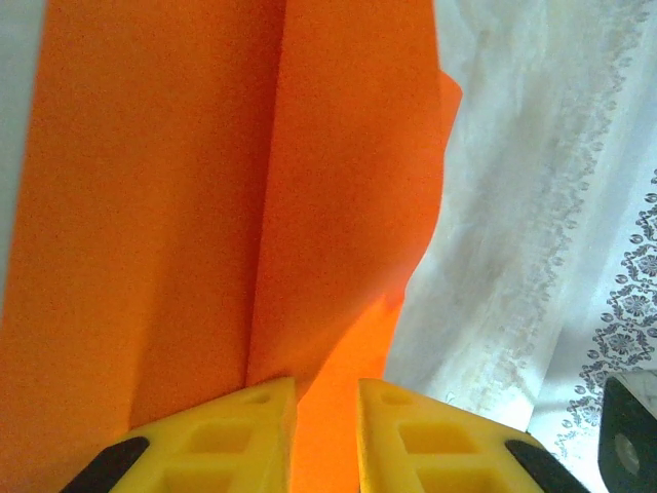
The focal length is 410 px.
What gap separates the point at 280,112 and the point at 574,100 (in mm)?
229

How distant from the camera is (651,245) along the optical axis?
0.556 metres

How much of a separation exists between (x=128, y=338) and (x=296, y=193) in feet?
0.129

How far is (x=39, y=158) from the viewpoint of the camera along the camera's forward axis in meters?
0.046

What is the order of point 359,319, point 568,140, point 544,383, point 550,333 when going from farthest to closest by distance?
1. point 544,383
2. point 550,333
3. point 568,140
4. point 359,319

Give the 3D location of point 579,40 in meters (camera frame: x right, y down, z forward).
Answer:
(0.131, -0.106, 0.202)

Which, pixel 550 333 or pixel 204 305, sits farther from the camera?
pixel 550 333

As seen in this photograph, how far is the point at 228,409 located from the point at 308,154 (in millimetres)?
50

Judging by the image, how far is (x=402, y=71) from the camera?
89mm

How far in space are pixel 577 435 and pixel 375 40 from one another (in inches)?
28.73

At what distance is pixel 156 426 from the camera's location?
0.067 metres

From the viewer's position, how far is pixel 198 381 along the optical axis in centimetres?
7.3

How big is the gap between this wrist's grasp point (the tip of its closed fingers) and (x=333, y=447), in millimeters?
24

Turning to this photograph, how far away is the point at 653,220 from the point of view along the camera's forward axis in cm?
55.4

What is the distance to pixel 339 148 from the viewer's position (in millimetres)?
84

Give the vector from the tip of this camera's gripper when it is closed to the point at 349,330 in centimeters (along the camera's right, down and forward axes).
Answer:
(0.6, -1.4, 0.7)

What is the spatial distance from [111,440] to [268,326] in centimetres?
3.3

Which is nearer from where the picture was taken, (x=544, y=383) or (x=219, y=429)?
(x=219, y=429)

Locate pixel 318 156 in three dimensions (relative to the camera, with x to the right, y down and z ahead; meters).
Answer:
(-0.001, -0.019, 0.081)

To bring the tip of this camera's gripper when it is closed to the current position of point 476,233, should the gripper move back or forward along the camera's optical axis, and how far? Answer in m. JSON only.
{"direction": "forward", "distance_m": 0.075}

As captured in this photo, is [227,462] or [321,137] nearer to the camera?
[227,462]

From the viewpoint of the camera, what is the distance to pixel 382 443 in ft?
0.207

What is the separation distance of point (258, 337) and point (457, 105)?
90 millimetres

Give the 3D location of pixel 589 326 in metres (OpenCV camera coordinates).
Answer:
(0.403, 0.114, 0.600)

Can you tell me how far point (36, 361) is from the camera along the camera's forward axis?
51 mm

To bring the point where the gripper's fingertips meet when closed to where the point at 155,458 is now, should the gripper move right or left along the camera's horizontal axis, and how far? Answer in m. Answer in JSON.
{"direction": "left", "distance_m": 0.025}

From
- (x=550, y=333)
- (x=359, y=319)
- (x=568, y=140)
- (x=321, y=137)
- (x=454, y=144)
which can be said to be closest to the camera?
(x=321, y=137)
